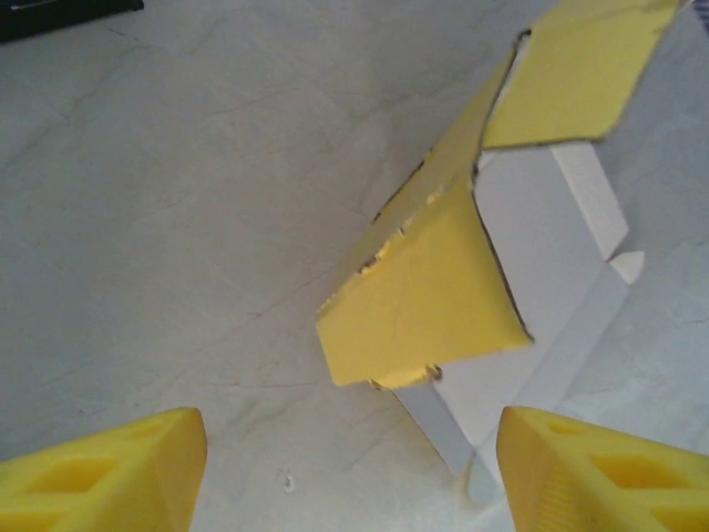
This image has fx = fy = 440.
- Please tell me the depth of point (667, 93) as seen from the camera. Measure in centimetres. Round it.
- Approx. 43 cm
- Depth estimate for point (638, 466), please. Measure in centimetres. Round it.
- Approx. 7 cm
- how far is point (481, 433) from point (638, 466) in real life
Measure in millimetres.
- Approx. 220 mm
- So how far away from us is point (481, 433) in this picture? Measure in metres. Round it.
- Approx. 0.27 m
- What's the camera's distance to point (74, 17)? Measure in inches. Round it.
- Approx. 10 in
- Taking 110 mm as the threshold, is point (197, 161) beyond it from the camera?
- Yes
